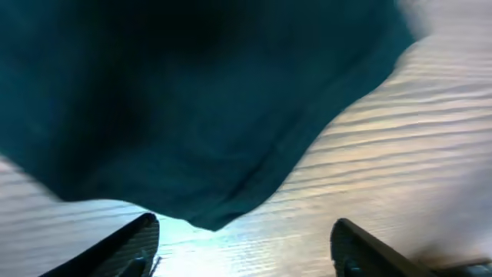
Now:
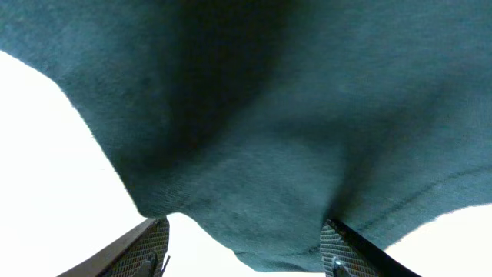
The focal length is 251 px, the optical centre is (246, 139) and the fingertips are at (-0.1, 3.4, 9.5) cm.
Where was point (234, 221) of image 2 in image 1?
[167, 193]
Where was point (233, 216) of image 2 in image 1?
[163, 190]
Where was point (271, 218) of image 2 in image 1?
[190, 181]
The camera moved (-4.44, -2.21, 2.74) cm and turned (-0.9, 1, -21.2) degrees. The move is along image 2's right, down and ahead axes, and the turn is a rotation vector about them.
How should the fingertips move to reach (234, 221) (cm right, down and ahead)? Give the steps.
In image 1: (167, 193)
Lens distortion: small
With the camera's turn undone = (167, 193) rotated by (0.9, -1, 21.2) degrees = (149, 156)
Shift in x = 149 - 234 = -85 px
Pixels from centre = 149 - 246 = -97 px
Depth = (focal length · move right - pixels from centre · move ahead) / shift = (251 · (-4.44) - (-97) · 2.74) / (-85) = (-1114.44 - (-265.78)) / (-85) = -848.66 / (-85) = 10.0 cm
Right of the camera = (x - centre x) · depth / focal length = (234 - 246) · 10.0 / 251 = -0.5 cm
Down from the camera = (y - centre y) · depth / focal length = (221 - 139) · 10.0 / 251 = 3.3 cm
From the fingertips = (right, down, depth) - fingertips = (-0.5, 3.3, 10.0) - (-0.1, 3.4, 9.5) = (-0.4, -0.1, 0.5) cm
Between the fingers? yes
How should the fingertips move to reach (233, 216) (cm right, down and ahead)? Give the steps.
In image 1: (163, 190)
Lens distortion: small
With the camera's turn undone = (163, 190) rotated by (0.9, -1, 21.2) degrees = (146, 152)
Shift in x = 146 - 233 = -87 px
Pixels from centre = 146 - 246 = -100 px
Depth = (focal length · move right - pixels from centre · move ahead) / shift = (251 · (-4.44) - (-100) · 2.74) / (-87) = (-1114.44 - (-274)) / (-87) = -840.44 / (-87) = 9.7 cm
Right of the camera = (x - centre x) · depth / focal length = (233 - 246) · 9.7 / 251 = -0.5 cm
Down from the camera = (y - centre y) · depth / focal length = (216 - 139) · 9.7 / 251 = 3.0 cm
From the fingertips = (right, down, depth) - fingertips = (-0.5, 3.0, 9.7) - (-0.1, 3.4, 9.5) = (-0.4, -0.4, 0.2) cm
Between the fingers? yes
